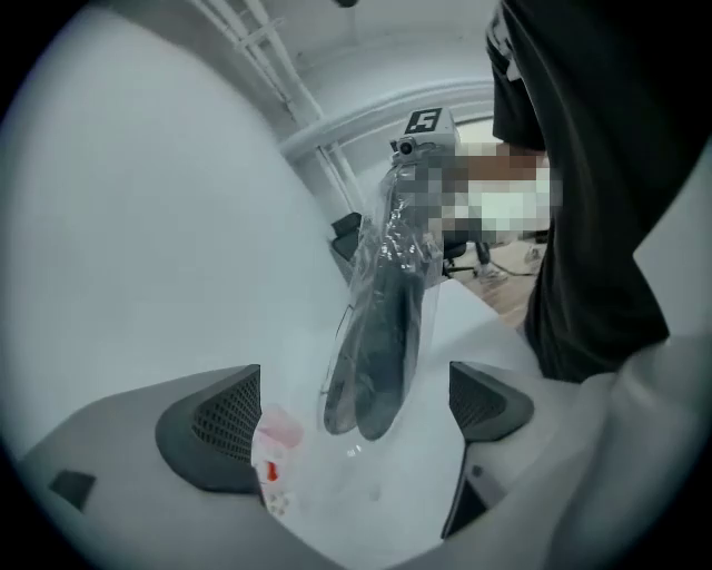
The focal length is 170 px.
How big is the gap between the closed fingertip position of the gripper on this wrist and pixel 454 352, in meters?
0.339

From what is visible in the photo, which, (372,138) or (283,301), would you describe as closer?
(283,301)

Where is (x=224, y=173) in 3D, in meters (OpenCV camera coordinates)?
(-0.507, -0.428, 0.471)

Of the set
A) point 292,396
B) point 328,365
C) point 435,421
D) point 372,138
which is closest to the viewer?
point 435,421

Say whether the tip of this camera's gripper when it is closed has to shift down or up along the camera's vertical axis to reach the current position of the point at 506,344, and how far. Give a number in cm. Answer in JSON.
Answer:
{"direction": "down", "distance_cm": 7.9}

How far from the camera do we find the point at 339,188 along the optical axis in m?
1.762

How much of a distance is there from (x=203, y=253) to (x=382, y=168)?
212.0 cm

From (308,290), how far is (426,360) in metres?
0.637

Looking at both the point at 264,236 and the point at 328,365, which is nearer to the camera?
the point at 328,365

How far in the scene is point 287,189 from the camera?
44.59 inches

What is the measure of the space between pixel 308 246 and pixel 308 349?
710 mm

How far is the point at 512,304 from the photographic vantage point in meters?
1.079

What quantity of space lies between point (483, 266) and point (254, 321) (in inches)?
75.51

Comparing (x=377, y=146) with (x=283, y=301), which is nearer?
(x=283, y=301)

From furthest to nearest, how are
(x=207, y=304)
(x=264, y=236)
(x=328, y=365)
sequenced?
(x=264, y=236) → (x=328, y=365) → (x=207, y=304)

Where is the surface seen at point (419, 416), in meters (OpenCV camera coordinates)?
(0.119, 0.249, 0.255)

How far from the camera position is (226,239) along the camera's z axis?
413 millimetres

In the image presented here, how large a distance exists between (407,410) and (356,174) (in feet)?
7.279

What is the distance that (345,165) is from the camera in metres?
1.673

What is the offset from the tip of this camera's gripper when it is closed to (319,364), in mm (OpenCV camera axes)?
(-129, 210, 405)

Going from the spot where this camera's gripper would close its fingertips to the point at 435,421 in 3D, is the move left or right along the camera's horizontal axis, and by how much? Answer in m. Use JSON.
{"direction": "right", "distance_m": 0.135}

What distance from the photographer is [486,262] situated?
4.637ft

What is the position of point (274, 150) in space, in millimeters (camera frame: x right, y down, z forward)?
(-734, -1194, 1169)

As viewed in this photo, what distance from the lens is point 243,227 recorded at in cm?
50.6

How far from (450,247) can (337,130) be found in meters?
1.654

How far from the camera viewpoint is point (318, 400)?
0.388m

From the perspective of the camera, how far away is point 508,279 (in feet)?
4.274
